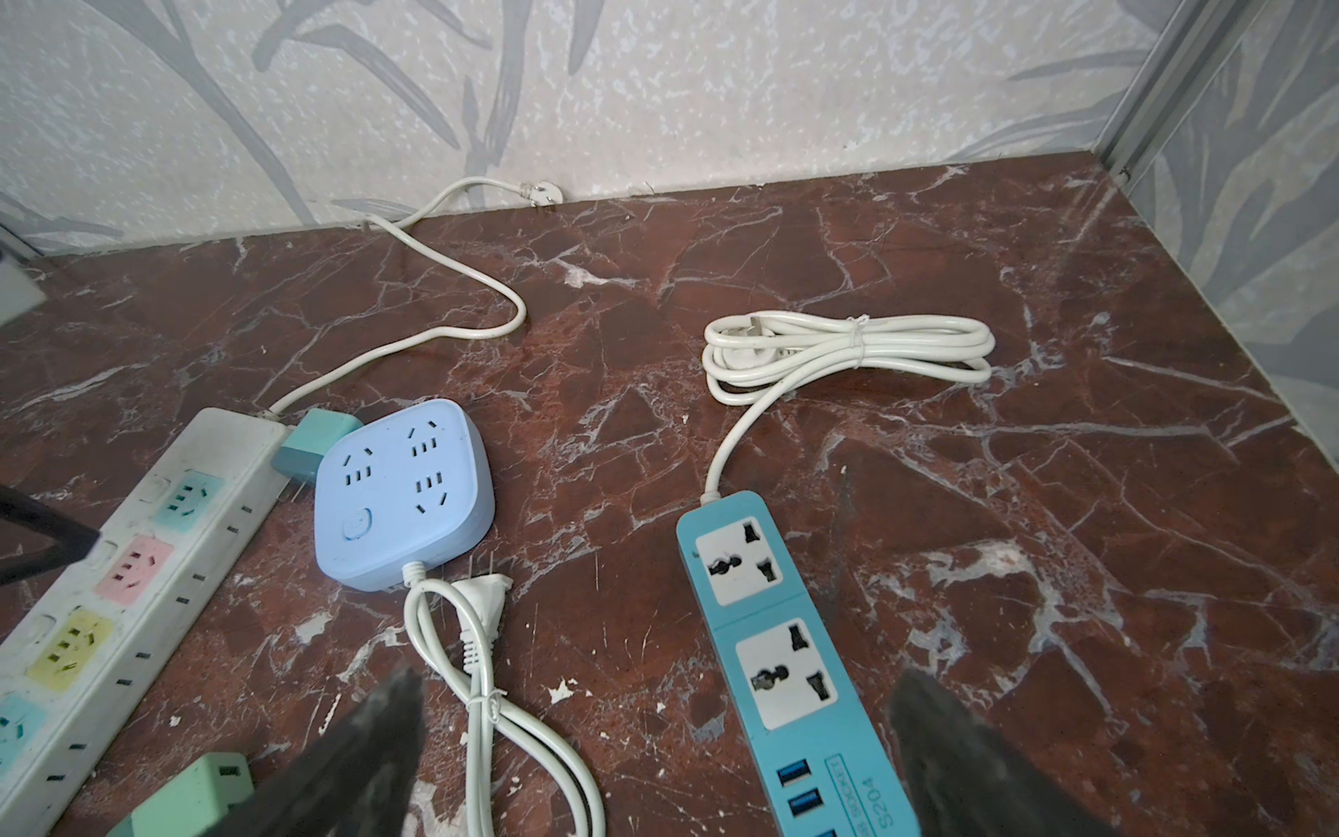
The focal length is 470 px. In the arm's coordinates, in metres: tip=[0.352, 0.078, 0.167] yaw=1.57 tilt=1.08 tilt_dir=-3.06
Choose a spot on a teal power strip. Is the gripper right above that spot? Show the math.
Teal power strip: pixel (768, 653)
Spot straight below the gripper: (698, 737)
Gap right in the image ≈ 0.035 m
Gap up in the image ≈ 0.027 m
Image right, in the arm's axes = (cos(yaw), sin(yaw)) = (cos(1.57), sin(1.57)) = (0.001, 1.000)
Image up, in the arm's axes = (-sin(yaw), cos(yaw)) = (-1.000, 0.001)
Move = gap right · image right + gap up · image up = 0.035 · (0.001, 1.000) + 0.027 · (-1.000, 0.001) = (-0.027, 0.035) m
Target = tip + move = (0.352, 0.078) + (-0.027, 0.035) = (0.325, 0.113) m
Distance to move = √((-0.027)² + 0.035²) = 0.044 m
Lined up (within 0.02 m)? 0.044 ≥ 0.02, so no
